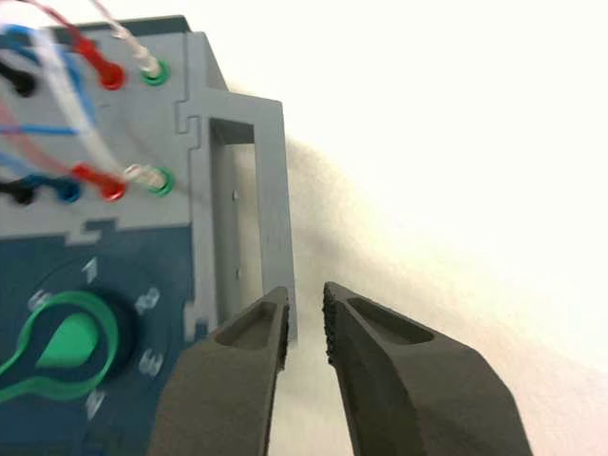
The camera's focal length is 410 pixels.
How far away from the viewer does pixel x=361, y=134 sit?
29.9 cm.
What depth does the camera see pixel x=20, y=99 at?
20.5 cm.
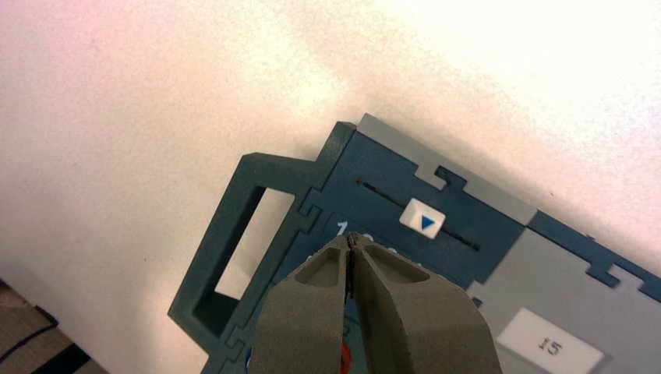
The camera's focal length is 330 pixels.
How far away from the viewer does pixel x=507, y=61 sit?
23.7 cm.
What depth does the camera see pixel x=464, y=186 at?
16.8 cm.
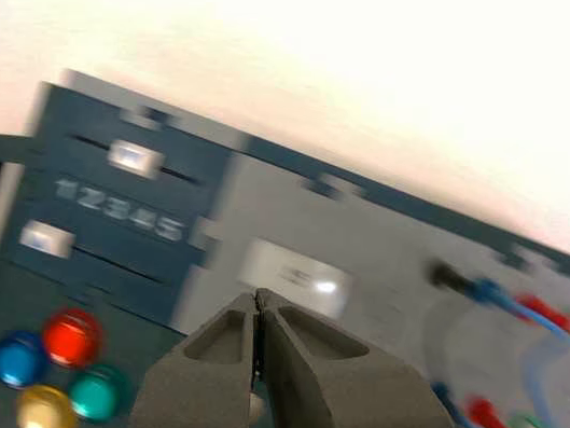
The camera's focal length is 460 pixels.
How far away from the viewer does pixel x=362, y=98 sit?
32.6 cm.
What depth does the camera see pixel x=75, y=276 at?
23.5 cm.
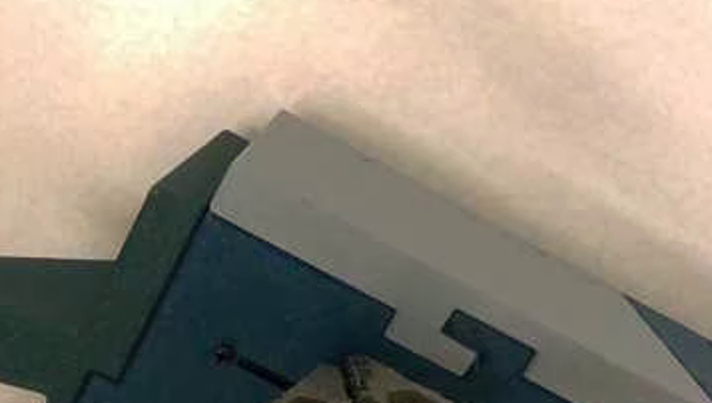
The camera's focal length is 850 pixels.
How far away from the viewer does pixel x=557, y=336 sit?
15.0 cm.
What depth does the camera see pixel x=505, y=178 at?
23.8 cm.
